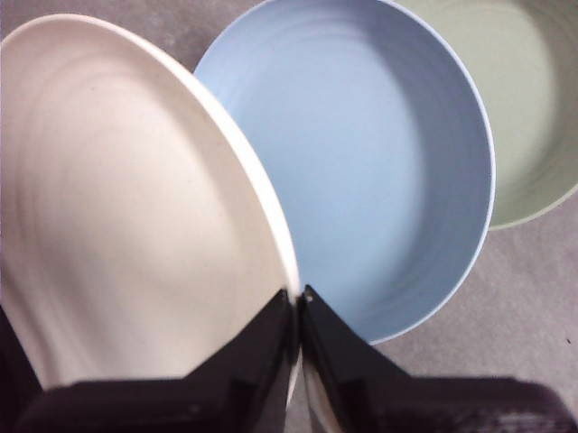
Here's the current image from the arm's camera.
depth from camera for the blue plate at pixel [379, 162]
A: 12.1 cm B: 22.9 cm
B
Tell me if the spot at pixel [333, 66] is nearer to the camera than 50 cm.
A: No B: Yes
B
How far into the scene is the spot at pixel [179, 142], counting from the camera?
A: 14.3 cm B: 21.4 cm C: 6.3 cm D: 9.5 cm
A
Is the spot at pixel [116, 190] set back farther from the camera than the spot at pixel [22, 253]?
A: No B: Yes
A
